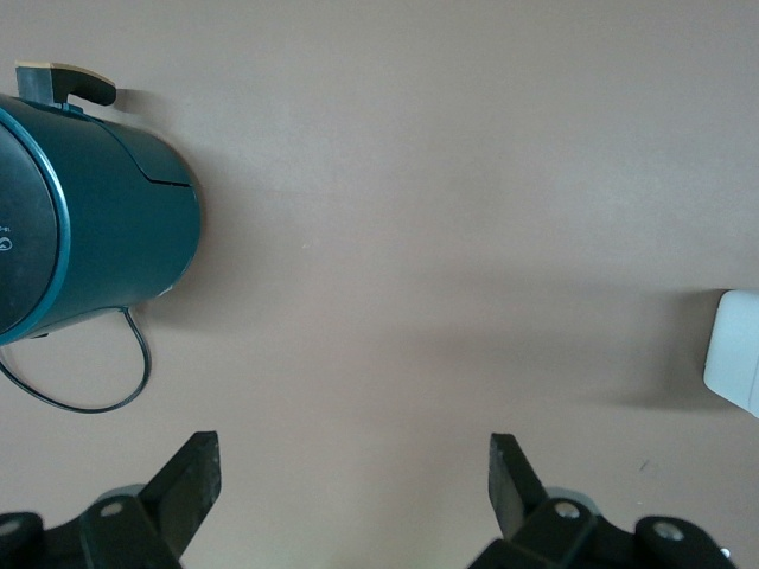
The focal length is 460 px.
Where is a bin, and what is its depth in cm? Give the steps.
Position in the image: (737, 366)
Edge pixels: (731, 291), (731, 402)
Size in the image = 402 - 291 = 111 px
True size ≈ 14.1 cm
Depth = focal length * true size / size in the image = 460 * 14.1 / 111 = 58.4 cm
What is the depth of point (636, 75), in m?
0.57
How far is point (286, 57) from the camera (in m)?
0.57
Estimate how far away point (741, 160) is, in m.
0.58
